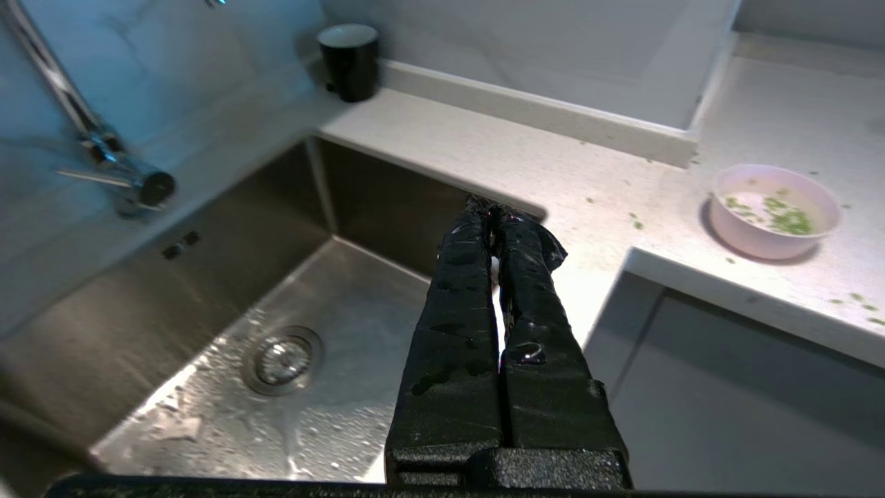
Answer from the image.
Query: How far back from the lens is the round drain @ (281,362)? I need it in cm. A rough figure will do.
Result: 66 cm
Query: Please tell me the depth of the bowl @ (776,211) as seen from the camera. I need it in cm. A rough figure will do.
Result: 51 cm
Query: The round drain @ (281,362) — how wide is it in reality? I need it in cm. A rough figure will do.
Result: 12 cm
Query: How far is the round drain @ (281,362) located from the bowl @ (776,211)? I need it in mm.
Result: 667 mm
